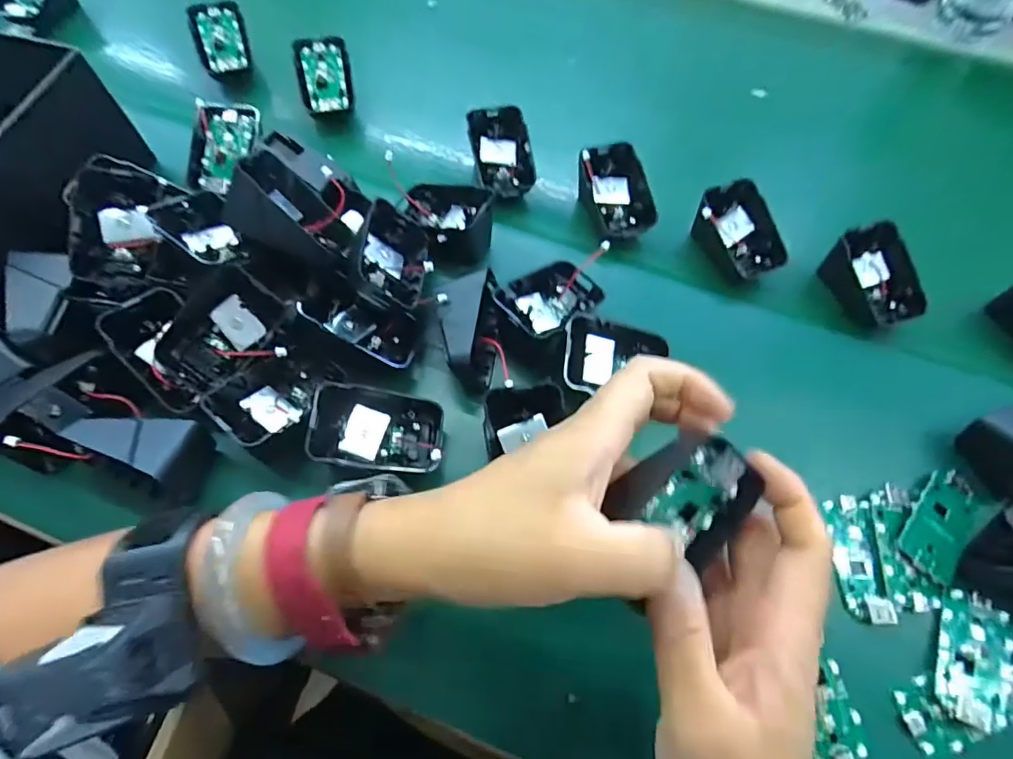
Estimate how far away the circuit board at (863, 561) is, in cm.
28.1
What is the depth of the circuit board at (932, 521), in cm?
28.6
